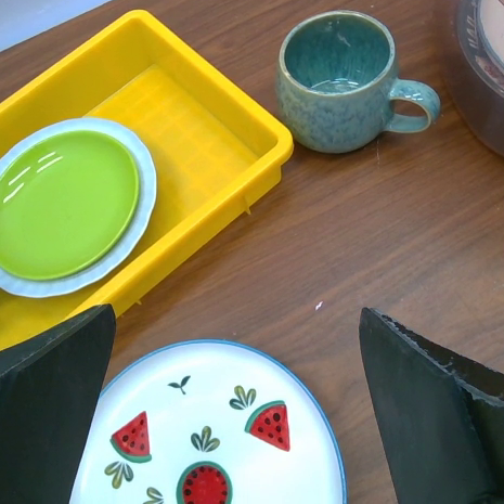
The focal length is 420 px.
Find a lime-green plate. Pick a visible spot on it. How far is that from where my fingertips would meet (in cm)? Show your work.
Where the fingertips would meet: at (235, 317), depth: about 14.8 cm
Lime-green plate: at (60, 208), depth: about 38.1 cm
Forward = object depth - fingertip depth = 38.1 - 14.8 = 23.3 cm
Right of the fingertips: about -17.2 cm
Down from the fingertips: about -6.0 cm
Straight-line distance = sqrt(forward^2 + right^2 + down^2) = sqrt(23.3^2 + (-17.2)^2 + (-6.0)^2) = 29.6 cm
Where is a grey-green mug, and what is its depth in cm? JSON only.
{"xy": [341, 73], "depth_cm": 41.2}
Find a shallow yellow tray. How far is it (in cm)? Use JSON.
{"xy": [219, 149], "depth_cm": 41.9}
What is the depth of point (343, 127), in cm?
34.5
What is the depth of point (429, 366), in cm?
9.1
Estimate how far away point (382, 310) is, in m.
0.340
